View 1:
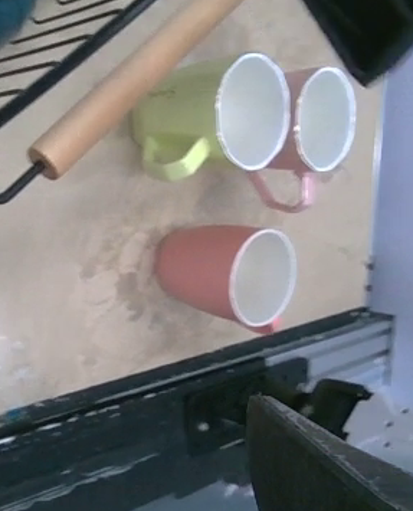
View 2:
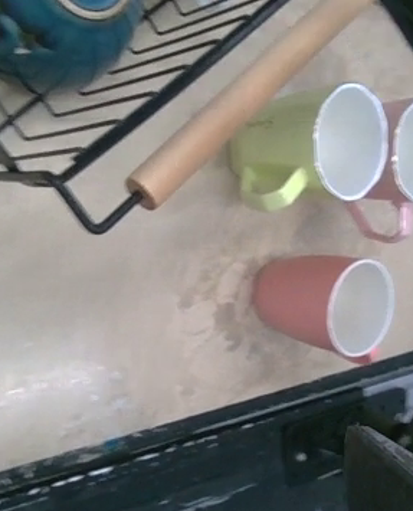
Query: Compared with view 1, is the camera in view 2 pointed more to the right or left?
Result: left
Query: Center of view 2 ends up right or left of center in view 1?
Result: left
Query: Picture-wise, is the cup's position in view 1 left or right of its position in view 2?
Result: left
